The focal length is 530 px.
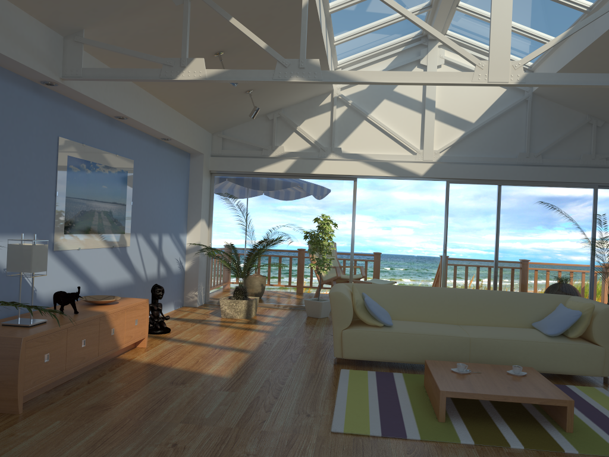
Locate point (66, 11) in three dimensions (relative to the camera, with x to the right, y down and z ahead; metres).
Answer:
(-1.66, -1.52, 3.68)

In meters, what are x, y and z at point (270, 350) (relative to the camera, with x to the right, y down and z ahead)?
(-0.32, 1.17, 5.09)

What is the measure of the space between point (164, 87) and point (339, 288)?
2.83 metres

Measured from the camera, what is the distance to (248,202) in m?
7.93

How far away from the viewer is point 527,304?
5.07 meters

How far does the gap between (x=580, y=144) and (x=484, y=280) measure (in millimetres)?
2330

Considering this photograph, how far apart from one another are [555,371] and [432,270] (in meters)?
9.70

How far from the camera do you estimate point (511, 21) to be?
3.63 meters

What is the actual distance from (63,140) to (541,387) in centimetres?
408

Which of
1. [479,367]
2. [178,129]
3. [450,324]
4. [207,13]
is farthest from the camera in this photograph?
[178,129]

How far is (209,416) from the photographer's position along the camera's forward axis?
10.6 ft

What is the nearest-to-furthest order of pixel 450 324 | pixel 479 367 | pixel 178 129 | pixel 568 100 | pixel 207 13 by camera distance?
pixel 479 367, pixel 207 13, pixel 450 324, pixel 178 129, pixel 568 100

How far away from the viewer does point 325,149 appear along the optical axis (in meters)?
7.73

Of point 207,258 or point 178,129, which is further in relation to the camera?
point 207,258

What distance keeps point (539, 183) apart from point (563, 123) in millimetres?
917

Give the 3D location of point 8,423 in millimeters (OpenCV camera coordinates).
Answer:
(-1677, 1107, 2989)

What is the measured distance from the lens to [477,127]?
749cm

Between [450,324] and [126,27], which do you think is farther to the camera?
[450,324]

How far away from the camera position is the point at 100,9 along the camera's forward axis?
3.79 m

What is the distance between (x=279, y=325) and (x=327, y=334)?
0.71 metres

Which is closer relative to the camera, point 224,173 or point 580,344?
point 580,344

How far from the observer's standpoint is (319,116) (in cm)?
780

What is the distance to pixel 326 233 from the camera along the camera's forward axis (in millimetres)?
7079
